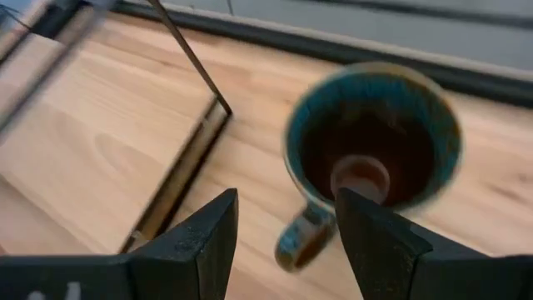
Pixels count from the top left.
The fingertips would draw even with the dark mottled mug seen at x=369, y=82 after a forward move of 0.082 m.
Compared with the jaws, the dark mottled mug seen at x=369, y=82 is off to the right.
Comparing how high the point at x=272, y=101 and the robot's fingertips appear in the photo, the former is higher.
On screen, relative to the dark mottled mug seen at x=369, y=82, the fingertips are lower.
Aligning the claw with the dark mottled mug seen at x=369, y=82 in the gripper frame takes 0.056 m to the right and 0.037 m up.
